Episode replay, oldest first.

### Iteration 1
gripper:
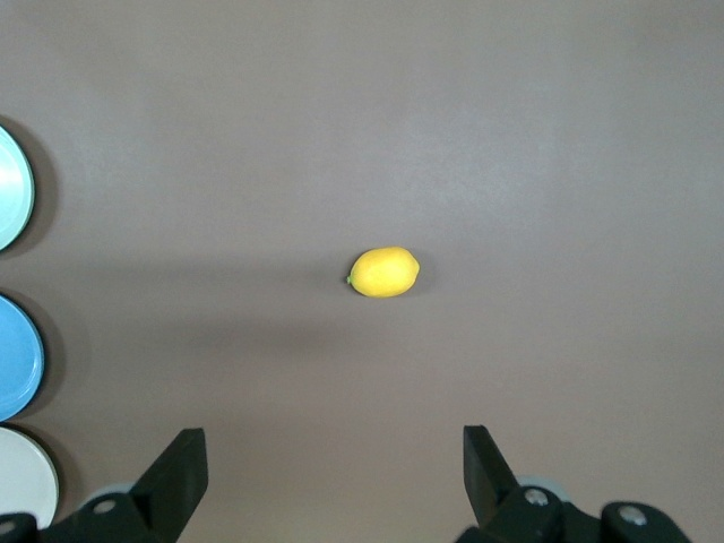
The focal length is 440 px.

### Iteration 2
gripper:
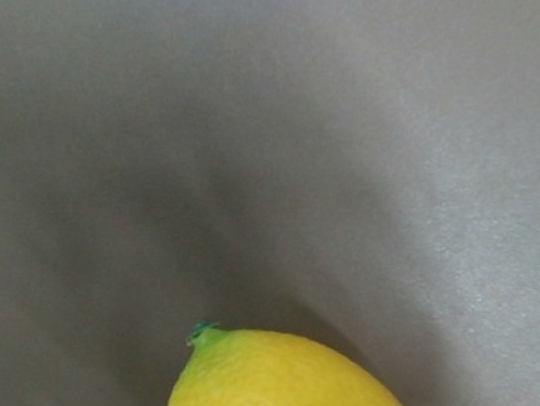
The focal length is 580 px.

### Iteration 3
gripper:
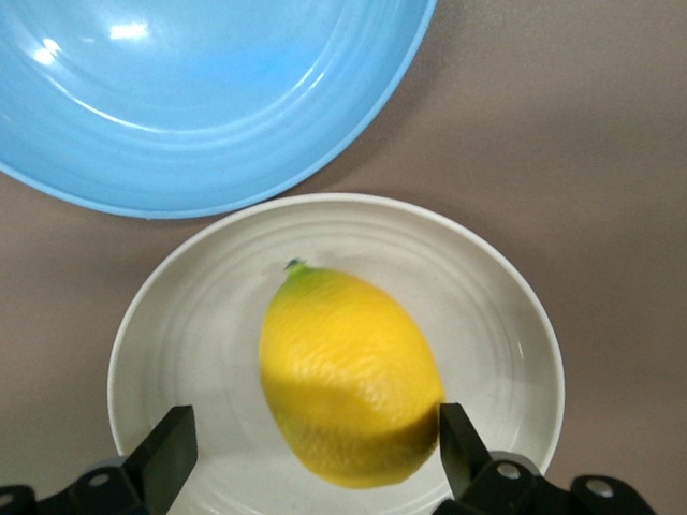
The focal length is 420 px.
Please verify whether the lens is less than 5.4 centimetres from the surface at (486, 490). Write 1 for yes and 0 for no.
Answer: 0
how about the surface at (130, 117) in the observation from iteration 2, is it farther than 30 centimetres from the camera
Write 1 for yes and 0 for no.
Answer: 0
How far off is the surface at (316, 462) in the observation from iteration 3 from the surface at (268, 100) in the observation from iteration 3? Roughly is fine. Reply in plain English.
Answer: About 13 centimetres, straight-line.
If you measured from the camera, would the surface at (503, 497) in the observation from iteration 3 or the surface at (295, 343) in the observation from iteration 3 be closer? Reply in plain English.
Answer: The surface at (503, 497) in the observation from iteration 3.
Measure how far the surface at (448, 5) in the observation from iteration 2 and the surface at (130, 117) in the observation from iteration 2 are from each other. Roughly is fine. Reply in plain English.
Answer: The distance is about 9 centimetres.
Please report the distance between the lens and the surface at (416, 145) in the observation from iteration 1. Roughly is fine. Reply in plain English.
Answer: Around 56 centimetres.
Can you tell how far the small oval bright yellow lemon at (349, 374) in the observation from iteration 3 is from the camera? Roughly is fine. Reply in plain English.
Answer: I'd say 14 centimetres.
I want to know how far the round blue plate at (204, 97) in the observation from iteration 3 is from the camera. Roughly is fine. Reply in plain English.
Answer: Approximately 16 centimetres.
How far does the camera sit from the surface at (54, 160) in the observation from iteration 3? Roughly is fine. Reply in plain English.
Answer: Roughly 15 centimetres from the viewpoint.
